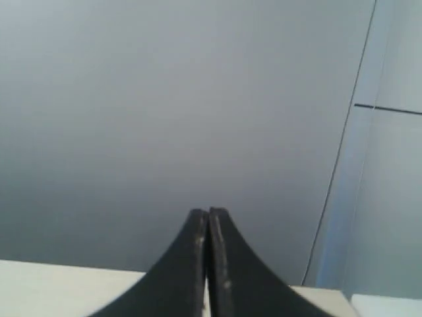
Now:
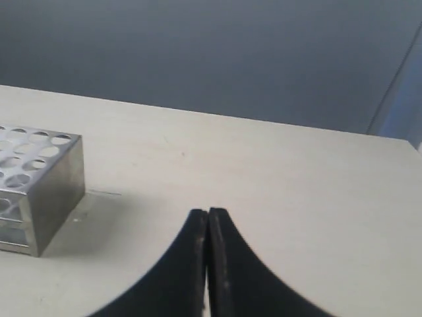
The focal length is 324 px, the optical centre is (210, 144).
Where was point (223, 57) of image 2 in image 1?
[163, 202]
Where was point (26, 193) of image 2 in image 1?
out of view
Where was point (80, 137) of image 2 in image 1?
out of view
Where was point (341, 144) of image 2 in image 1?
hidden
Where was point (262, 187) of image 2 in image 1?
out of view
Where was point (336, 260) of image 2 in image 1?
out of view
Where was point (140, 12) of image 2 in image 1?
[81, 162]
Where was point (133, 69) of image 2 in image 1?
[70, 215]
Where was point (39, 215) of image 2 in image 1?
out of view
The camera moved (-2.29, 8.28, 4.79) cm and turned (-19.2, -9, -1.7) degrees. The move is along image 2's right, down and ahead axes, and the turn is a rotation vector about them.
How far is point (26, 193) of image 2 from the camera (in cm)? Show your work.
Same point in image 1: out of view, so can't triangulate
Estimated depth: about 29.1 cm
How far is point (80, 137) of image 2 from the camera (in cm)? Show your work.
Same point in image 1: out of view, so can't triangulate
Estimated depth: about 37.8 cm
